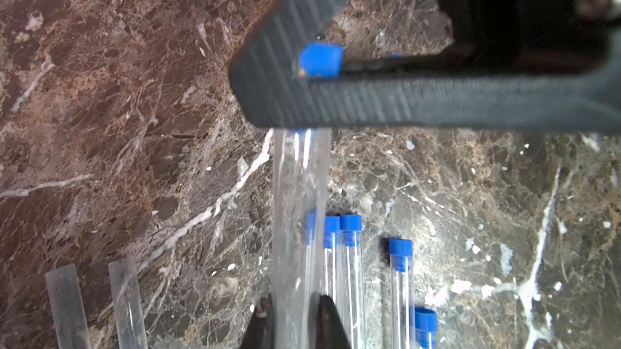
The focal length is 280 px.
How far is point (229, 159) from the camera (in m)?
0.207
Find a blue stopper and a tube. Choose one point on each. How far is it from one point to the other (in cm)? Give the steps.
Blue stopper: pixel (425, 318), depth ~ 18.5 cm
Tube: pixel (61, 280), depth ~ 18.2 cm
Gap in the image plane ~ 23.8 cm
Depth gap = 18.5 - 18.2 = 0.3 cm
Total distance = sqrt(gap in the image plane**2 + depth gap**2) = sqrt(23.8**2 + 0.3**2) = 23.8 cm
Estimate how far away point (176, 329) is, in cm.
18.3
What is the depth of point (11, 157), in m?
0.194
